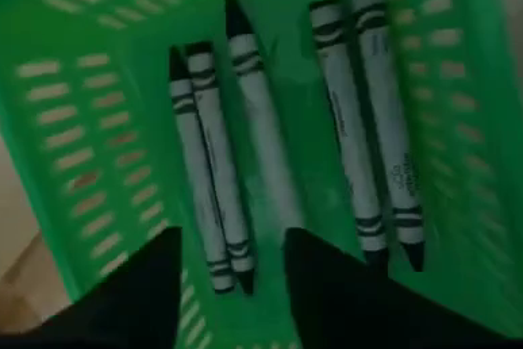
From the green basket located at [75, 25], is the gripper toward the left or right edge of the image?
right
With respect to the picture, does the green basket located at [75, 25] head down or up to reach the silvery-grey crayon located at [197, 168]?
down
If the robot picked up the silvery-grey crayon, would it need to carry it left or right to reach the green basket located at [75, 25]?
left
